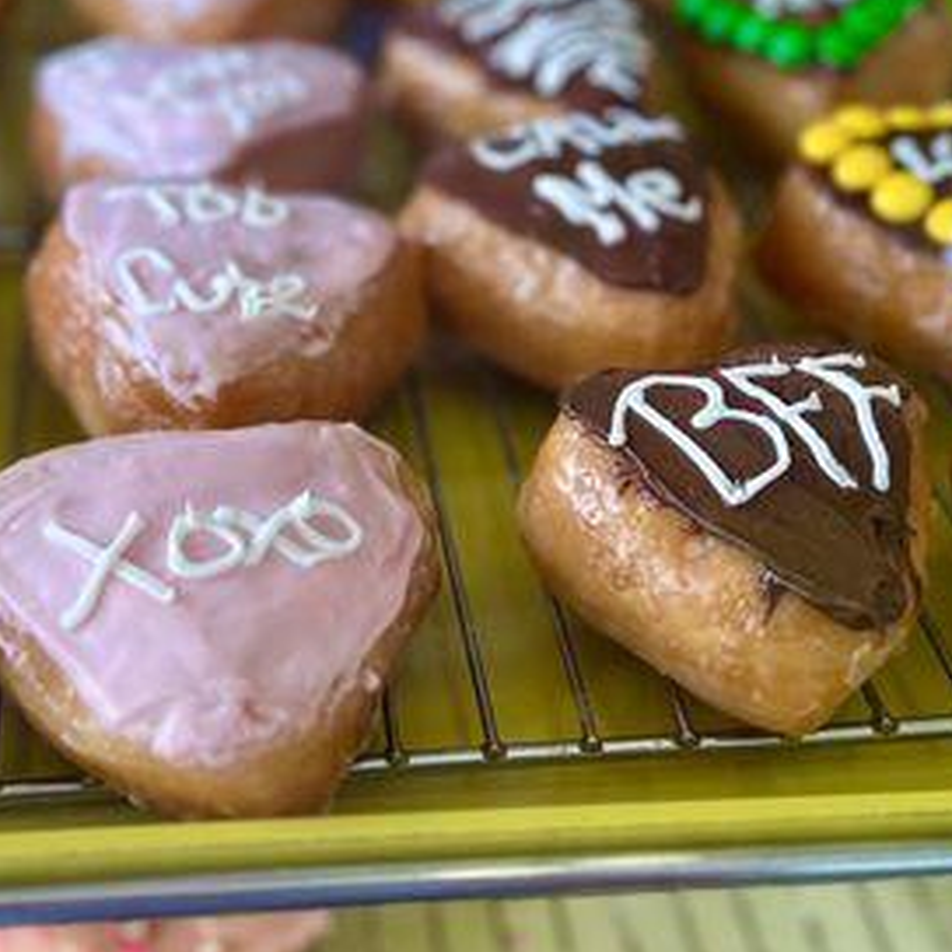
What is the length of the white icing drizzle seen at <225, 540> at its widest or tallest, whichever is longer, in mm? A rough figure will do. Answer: Approximately 56 millimetres.
